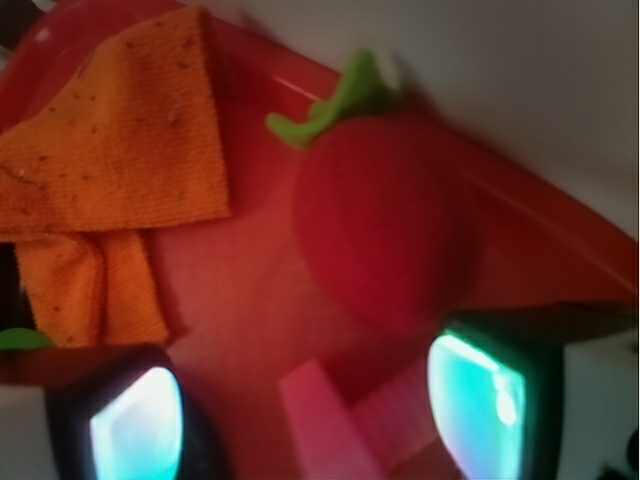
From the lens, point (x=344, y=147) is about 2.7 inches away.
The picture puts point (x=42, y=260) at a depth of 4.5 inches.
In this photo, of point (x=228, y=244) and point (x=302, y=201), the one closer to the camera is point (x=302, y=201).
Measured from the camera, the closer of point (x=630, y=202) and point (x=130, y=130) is point (x=630, y=202).
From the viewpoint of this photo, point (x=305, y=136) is 3.0 inches away.
